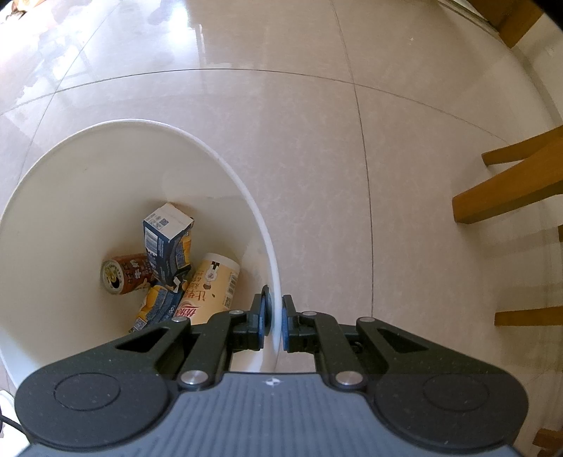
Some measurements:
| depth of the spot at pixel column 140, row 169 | 7.2 inches |
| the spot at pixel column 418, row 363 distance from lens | 2.4 inches |
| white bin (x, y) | column 105, row 168 |
